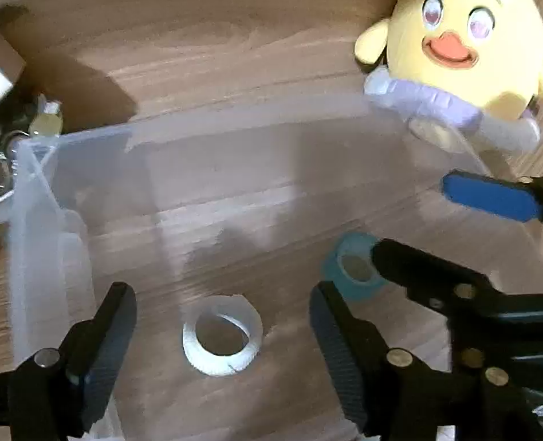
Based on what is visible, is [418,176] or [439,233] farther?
[418,176]

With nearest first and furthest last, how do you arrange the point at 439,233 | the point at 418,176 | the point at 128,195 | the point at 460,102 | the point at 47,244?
the point at 47,244, the point at 128,195, the point at 460,102, the point at 439,233, the point at 418,176

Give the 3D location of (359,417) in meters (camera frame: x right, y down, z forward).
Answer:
(0.022, 0.047, 0.073)

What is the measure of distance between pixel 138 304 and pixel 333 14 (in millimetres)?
289

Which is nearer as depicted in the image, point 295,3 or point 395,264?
point 395,264

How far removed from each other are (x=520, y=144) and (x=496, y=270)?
10.1cm

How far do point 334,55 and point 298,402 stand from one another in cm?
30.6

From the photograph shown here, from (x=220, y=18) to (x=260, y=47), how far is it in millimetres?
50

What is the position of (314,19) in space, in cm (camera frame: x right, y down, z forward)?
(4.4, -17.8, 27.8)

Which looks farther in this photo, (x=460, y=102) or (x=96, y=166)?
(x=460, y=102)

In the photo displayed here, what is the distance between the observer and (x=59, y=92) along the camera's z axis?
0.215 meters

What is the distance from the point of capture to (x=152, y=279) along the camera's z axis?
19.5 cm

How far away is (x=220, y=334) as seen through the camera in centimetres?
15.9

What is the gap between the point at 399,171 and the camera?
283 mm

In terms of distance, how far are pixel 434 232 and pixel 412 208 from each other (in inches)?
1.04

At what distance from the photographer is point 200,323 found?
15.8 centimetres

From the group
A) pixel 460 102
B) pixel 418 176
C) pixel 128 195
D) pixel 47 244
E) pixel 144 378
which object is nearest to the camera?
pixel 47 244

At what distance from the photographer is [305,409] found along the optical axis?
170 millimetres

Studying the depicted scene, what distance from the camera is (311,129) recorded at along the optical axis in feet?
0.705

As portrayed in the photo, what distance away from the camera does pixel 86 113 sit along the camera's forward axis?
0.242 meters

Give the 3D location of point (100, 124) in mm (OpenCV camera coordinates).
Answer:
(-139, -79, 257)

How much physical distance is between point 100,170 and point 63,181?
2.2cm

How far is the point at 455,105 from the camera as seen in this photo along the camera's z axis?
0.742 feet
